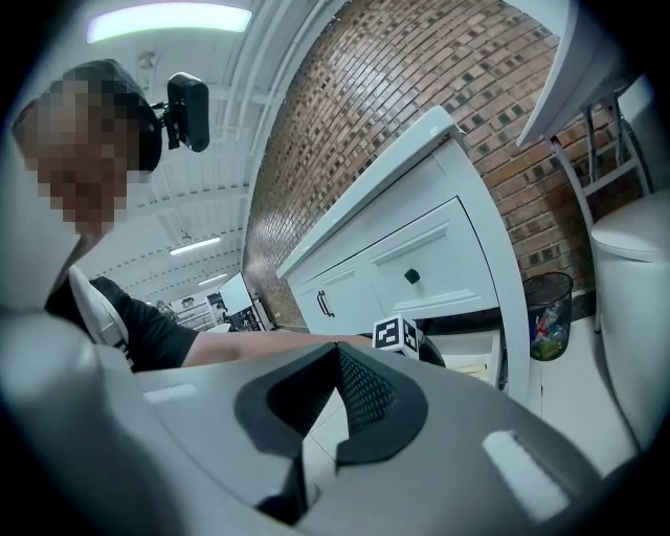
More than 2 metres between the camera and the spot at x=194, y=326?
Yes.
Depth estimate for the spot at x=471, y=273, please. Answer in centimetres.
24.1 centimetres.
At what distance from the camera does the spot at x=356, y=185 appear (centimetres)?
33.4 centimetres.
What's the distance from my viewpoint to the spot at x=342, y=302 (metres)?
0.572 metres.
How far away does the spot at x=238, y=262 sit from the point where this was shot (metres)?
3.961 metres.
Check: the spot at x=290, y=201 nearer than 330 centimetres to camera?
Yes.
